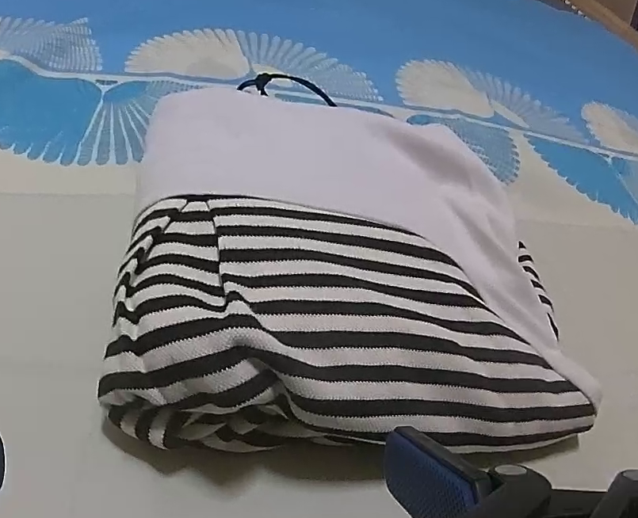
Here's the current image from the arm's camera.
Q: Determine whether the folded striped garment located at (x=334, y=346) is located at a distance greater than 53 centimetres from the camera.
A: No
